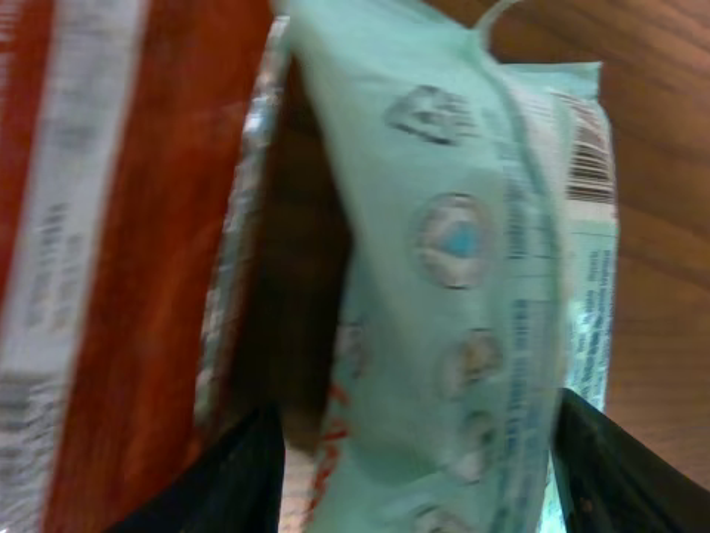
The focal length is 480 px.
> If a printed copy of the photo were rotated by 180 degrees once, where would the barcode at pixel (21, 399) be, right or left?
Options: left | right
right
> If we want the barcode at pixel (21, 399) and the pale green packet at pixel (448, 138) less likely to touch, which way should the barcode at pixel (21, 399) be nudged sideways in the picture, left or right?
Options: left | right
left
